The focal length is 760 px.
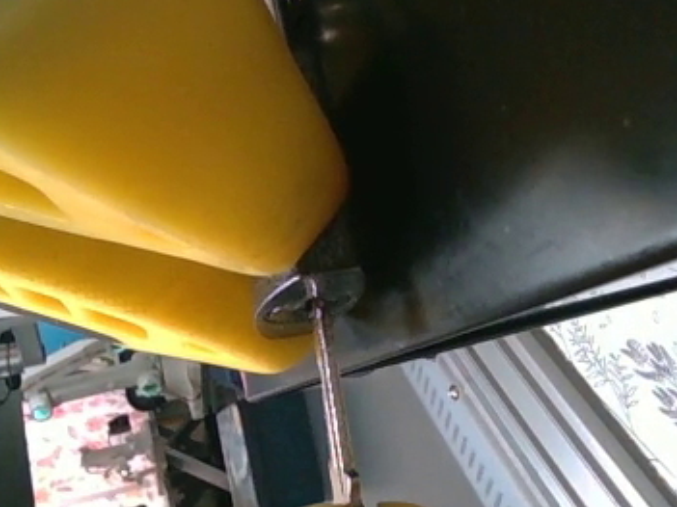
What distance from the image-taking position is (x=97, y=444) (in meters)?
3.735

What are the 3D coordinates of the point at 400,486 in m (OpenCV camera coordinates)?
(0.051, 0.191, 0.615)

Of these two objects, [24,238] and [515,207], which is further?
[24,238]

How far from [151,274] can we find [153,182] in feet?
0.137

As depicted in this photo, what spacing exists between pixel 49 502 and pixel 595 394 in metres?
3.755

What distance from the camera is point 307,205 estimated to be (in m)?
0.079

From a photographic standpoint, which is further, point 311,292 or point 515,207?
point 311,292

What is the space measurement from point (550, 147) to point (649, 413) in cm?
28.8

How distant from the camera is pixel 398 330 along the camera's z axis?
0.313 feet

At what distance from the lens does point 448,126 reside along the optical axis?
7.2cm

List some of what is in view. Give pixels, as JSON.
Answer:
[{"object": "key", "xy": [330, 411]}]

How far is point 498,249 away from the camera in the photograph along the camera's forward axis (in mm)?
69

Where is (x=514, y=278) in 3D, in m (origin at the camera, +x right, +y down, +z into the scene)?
(0.016, 0.002, 0.068)

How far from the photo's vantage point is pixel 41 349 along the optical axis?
1.049 meters

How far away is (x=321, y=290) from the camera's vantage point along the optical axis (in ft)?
0.287

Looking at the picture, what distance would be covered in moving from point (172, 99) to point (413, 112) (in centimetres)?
2.4

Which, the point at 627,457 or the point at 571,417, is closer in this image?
the point at 627,457

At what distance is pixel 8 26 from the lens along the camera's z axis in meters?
0.063
